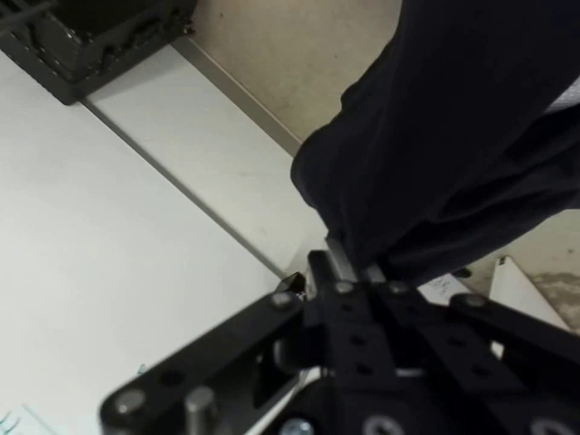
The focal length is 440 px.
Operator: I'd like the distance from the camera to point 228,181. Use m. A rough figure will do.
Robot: 1.5 m
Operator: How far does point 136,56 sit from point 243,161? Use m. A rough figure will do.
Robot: 0.5 m
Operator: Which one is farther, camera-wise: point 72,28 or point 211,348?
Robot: Point 72,28
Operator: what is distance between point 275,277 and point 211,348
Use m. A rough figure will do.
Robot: 1.3 m
